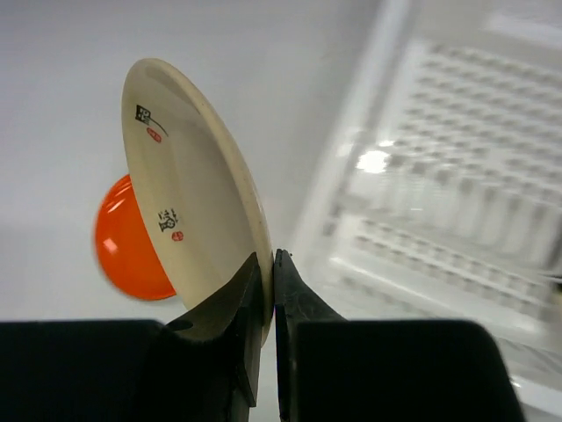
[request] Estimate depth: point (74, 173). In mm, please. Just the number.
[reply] 458
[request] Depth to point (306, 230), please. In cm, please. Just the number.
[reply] 40.1
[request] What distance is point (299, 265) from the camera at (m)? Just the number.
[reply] 0.399
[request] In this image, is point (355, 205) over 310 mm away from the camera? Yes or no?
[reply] Yes
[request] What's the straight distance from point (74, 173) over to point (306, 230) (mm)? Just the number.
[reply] 319
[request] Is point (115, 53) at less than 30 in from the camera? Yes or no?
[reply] Yes
